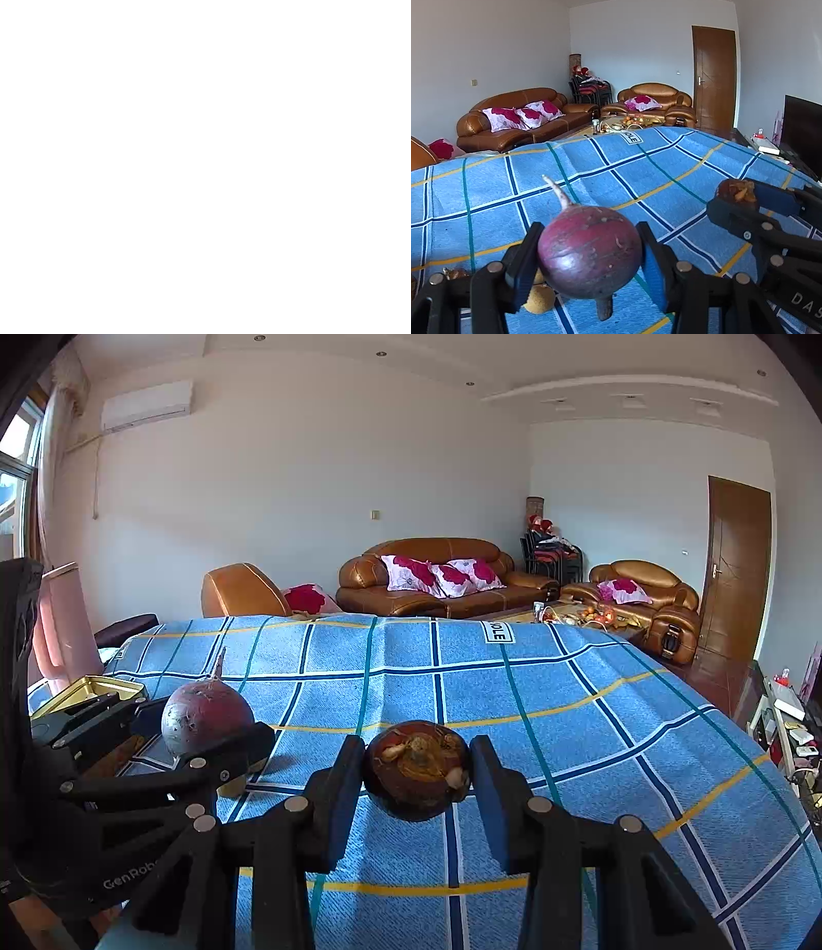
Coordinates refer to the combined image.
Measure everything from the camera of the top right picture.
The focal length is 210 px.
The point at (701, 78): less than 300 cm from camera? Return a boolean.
false
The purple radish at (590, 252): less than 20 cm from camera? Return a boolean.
true
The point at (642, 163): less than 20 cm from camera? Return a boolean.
false
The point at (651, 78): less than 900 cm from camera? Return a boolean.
true
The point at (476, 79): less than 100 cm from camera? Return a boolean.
false
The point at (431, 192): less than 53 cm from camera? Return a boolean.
true
